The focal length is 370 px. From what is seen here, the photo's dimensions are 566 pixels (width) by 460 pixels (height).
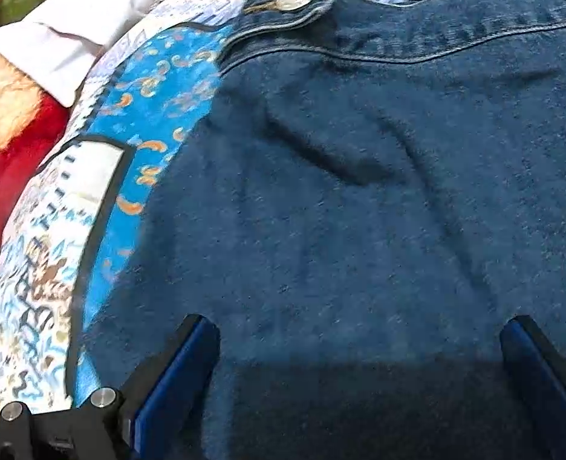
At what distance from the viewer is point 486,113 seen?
0.127 metres

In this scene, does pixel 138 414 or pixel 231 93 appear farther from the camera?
pixel 231 93

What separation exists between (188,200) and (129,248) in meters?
0.041

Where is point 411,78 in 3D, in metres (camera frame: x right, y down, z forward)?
(0.053, -0.065, 0.142)

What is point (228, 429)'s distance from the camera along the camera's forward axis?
9.9cm

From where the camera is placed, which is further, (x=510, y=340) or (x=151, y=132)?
(x=151, y=132)

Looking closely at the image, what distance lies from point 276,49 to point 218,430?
14.8cm

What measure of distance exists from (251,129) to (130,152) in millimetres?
83

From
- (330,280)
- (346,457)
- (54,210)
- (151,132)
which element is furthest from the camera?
(151,132)

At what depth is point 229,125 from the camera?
15.3 cm

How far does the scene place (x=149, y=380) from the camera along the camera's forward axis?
0.083 meters

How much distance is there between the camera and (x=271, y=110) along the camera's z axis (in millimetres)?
144

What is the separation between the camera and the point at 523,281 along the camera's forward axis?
9.8 centimetres

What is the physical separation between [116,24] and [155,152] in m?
0.247

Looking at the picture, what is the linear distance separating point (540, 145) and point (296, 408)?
127 mm

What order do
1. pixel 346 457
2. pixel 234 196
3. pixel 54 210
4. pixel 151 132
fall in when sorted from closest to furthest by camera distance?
1. pixel 346 457
2. pixel 234 196
3. pixel 54 210
4. pixel 151 132

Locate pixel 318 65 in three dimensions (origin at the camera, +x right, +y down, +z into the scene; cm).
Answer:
(1.3, -7.0, 14.8)

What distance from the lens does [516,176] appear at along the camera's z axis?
0.112 metres

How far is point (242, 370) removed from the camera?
0.108 metres

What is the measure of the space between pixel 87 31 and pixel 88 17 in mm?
27

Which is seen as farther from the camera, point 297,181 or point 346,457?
point 297,181

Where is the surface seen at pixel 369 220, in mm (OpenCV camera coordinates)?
(29, -3, 124)

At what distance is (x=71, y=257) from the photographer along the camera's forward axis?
0.498 ft
